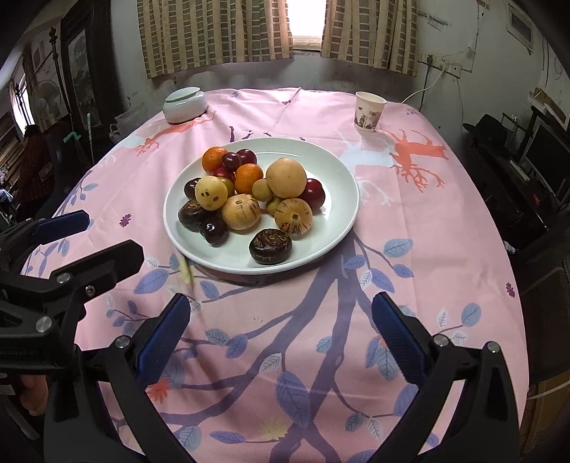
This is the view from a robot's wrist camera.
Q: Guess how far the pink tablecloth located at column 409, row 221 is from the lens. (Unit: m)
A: Roughly 0.27 meters.
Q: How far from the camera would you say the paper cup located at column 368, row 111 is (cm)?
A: 40 centimeters.
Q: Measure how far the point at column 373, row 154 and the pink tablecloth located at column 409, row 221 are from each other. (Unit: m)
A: I'd say 0.17 meters.
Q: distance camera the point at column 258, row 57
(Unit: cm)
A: It's roughly 83 centimeters from the lens.
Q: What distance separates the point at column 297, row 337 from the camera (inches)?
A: It's 7 inches away.
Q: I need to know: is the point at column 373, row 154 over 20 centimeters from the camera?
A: yes
